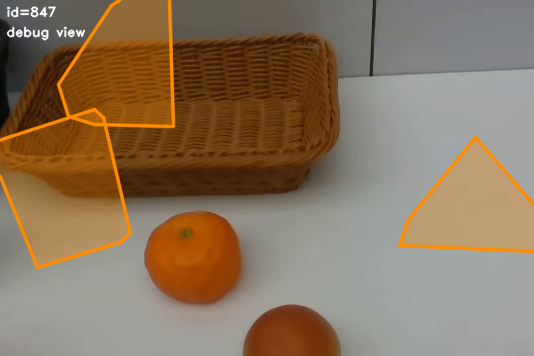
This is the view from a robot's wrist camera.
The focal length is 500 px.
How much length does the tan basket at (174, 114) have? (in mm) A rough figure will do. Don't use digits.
Three hundred eleven millimetres.
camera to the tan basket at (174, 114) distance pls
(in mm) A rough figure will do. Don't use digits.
Five hundred fifty-eight millimetres.
